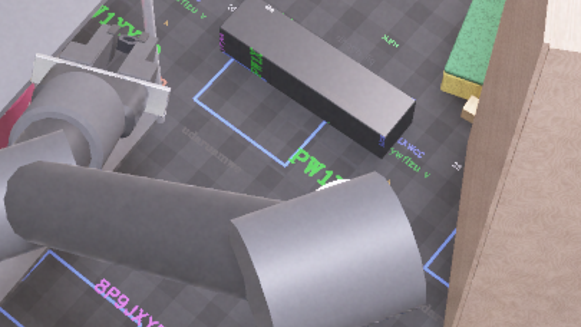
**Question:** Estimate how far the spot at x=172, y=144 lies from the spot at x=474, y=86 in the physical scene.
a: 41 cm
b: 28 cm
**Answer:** b

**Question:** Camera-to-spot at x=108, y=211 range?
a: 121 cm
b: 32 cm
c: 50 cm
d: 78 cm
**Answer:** d

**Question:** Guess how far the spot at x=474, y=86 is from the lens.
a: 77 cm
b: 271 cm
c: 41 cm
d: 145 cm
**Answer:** d

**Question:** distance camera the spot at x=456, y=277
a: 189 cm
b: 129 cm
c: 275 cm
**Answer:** b

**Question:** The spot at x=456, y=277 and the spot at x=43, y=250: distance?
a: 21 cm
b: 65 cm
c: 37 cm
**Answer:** c

